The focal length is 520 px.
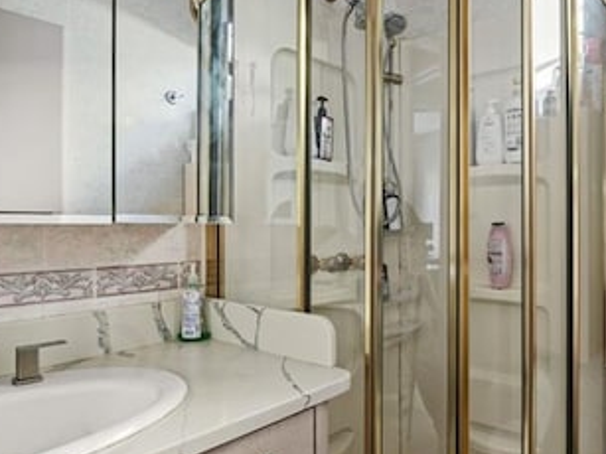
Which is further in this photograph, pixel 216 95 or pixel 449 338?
pixel 216 95

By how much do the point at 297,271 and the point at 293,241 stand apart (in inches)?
3.1

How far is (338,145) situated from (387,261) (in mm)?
316

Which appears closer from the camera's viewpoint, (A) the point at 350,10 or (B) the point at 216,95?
(A) the point at 350,10

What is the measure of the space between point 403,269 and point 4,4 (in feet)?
3.26

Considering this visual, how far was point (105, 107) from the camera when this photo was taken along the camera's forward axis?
1.32m

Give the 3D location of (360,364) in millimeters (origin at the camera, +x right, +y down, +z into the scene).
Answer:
(150, 337, 1267)

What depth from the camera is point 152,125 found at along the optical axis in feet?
4.57

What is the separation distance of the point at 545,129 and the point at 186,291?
107 centimetres

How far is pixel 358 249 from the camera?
1.27m

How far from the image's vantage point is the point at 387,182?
4.17ft

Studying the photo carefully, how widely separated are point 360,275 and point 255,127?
1.72ft

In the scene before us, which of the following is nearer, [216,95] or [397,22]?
[397,22]

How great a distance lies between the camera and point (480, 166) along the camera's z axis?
1.24 m

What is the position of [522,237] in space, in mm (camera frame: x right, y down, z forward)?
(573, 29, 1265)

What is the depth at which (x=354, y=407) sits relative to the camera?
50.0 inches

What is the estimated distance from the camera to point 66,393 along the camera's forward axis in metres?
1.15

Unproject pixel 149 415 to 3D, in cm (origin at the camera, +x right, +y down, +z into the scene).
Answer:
(-24, 31, 93)

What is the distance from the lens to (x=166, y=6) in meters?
1.41

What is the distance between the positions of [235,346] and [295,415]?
0.44 m

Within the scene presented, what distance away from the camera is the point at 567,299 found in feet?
4.39
